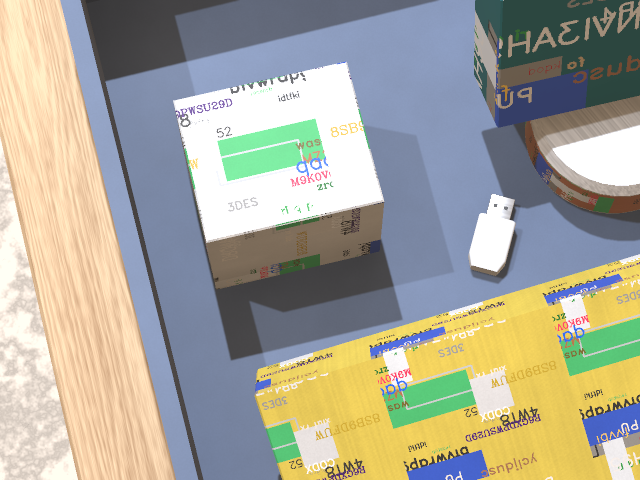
**I want to know how far the box at pixel column 281, row 174 is from the camera. [mm] Return JSON.**
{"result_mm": 856}

**Depth to the USB stick at pixel column 492, row 236, please. [mm] Return JSON.**
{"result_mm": 919}

**Could you tell me how far apart the box at pixel column 281, row 174 and pixel column 356, row 253 really are in mm? Return JSON.**
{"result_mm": 82}

